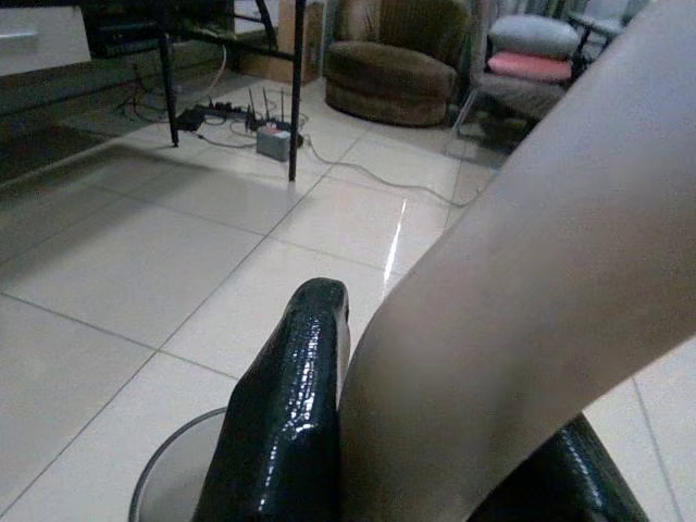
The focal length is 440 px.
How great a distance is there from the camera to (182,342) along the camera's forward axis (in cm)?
91.0

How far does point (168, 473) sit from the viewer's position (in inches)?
19.78

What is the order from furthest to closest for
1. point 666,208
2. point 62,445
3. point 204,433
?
point 62,445, point 204,433, point 666,208

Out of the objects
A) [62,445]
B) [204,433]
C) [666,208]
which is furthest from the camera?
[62,445]

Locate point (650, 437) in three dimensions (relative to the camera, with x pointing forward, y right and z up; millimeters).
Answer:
(835, 573, -341)

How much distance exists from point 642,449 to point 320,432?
0.99 metres

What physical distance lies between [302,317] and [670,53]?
0.06 meters

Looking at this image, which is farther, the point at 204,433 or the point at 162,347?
the point at 162,347

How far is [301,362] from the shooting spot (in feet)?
0.20

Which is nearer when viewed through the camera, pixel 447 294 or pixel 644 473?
pixel 447 294

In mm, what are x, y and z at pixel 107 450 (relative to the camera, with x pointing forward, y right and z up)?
(720, -392, -316)

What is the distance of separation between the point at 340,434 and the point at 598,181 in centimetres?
4.6

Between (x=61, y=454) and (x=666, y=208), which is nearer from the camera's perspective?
(x=666, y=208)

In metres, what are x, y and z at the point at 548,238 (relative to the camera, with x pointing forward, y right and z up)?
(0.053, 0.024, 0.002)

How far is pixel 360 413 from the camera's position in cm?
6.0

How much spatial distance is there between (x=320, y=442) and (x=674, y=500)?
970 mm

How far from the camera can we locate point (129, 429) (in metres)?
0.75

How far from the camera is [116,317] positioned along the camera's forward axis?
0.94 m

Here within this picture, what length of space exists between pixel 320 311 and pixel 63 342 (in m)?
0.99

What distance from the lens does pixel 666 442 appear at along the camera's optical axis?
0.83 metres

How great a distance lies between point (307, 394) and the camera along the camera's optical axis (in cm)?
5.7

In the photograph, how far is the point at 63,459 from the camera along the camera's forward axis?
2.307 ft

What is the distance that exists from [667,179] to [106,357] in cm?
97.9
